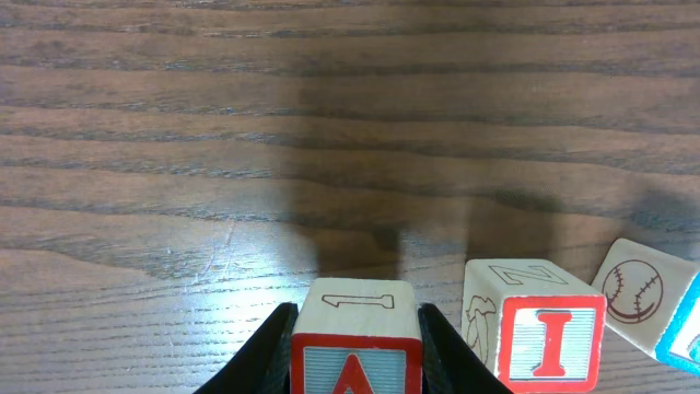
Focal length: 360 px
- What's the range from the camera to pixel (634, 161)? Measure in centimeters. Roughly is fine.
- Roughly 12 centimeters from the viewpoint.
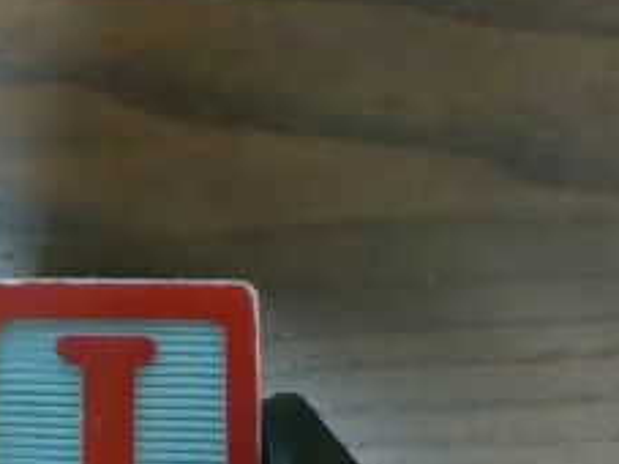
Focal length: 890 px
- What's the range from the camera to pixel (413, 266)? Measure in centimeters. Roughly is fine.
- Roughly 13 centimeters from the viewpoint.
